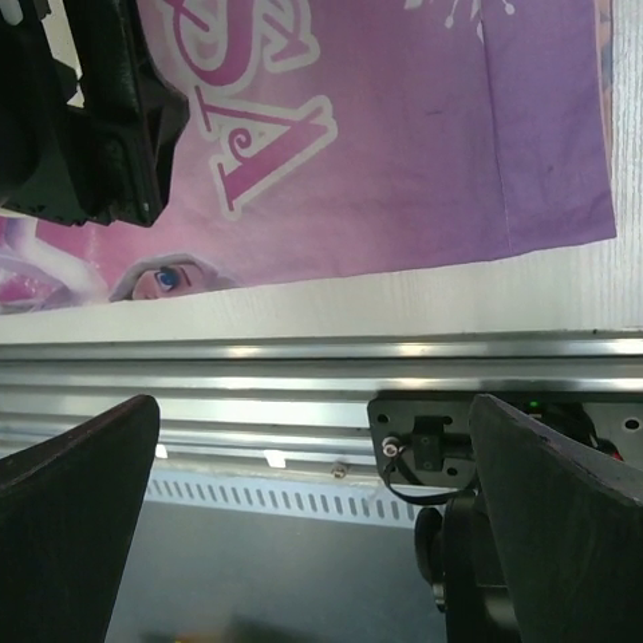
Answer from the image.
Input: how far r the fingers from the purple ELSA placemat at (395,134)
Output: 16.3 centimeters
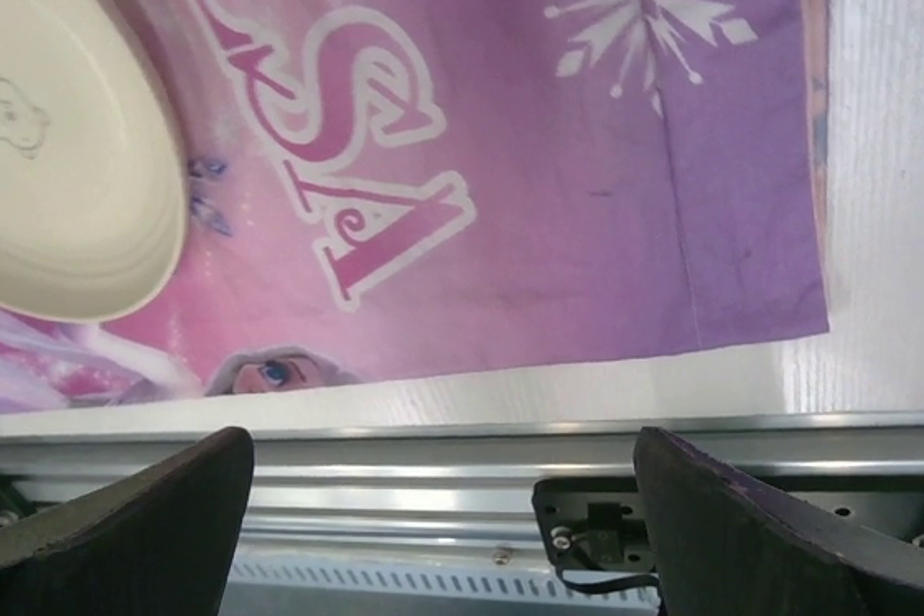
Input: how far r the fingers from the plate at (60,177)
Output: 24.6 centimeters
